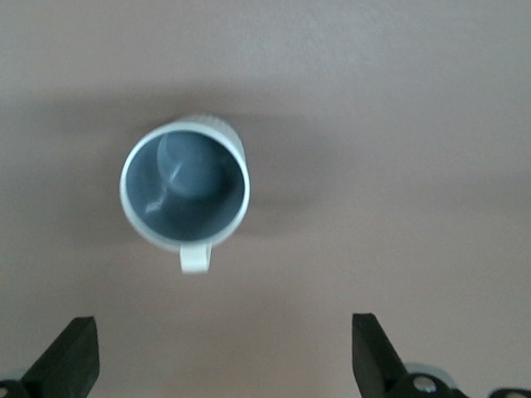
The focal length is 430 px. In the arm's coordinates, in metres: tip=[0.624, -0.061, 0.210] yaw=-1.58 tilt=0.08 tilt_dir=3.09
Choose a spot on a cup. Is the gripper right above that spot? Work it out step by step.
Cup: pixel (185, 186)
Spot straight below the gripper: (235, 222)
Error right in the picture ≈ -0.047 m
Error up in the picture ≈ 0.002 m
Picture right, in the arm's axes = (cos(yaw), sin(yaw)) = (cos(-1.58), sin(-1.58)) = (-0.009, -1.000)
Picture up, in the arm's axes = (-sin(yaw), cos(yaw)) = (1.000, -0.009)
Move = error right × picture right + error up × picture up = -0.047 × (-0.009, -1.000) + 0.002 × (1.000, -0.009) = (0.002, 0.047) m
Goal = tip + move = (0.624, -0.061) + (0.002, 0.047) = (0.626, -0.014) m
Distance to move = √(0.002² + 0.047²) = 0.047 m
Lined up (within 0.02 m)? 0.047 ≥ 0.02, so no
